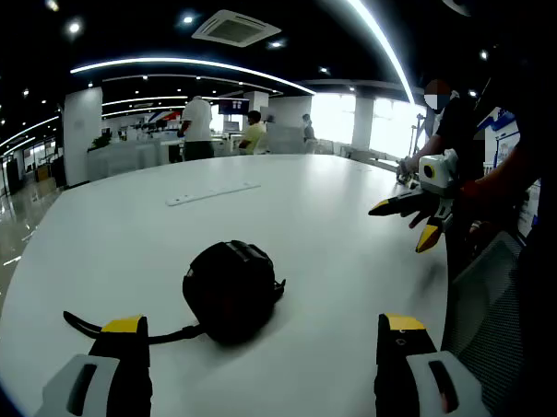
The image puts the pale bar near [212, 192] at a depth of 52.6cm.
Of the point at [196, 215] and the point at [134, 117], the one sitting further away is the point at [134, 117].
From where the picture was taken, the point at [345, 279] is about 25.3cm away.
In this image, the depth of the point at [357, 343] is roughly 15.7cm.
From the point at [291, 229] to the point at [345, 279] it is 15.0cm.
